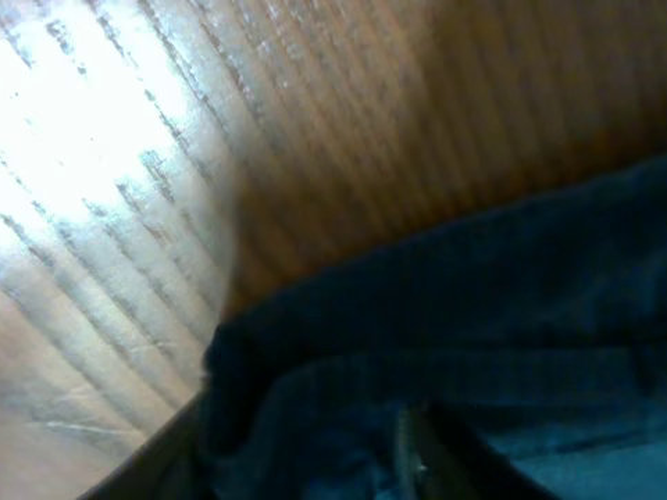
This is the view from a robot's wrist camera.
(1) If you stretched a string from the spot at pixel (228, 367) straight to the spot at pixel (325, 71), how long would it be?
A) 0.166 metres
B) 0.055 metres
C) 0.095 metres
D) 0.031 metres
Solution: B
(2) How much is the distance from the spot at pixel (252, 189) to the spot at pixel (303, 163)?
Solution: 0.009 metres
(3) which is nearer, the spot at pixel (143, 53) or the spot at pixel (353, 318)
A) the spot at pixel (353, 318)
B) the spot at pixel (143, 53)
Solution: B
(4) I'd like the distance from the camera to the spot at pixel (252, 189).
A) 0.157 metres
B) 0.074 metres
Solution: B
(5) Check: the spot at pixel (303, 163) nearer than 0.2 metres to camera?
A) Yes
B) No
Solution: A
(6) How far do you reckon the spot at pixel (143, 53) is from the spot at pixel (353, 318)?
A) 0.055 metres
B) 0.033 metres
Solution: A
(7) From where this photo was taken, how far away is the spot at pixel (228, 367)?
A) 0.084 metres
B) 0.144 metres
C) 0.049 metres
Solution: A
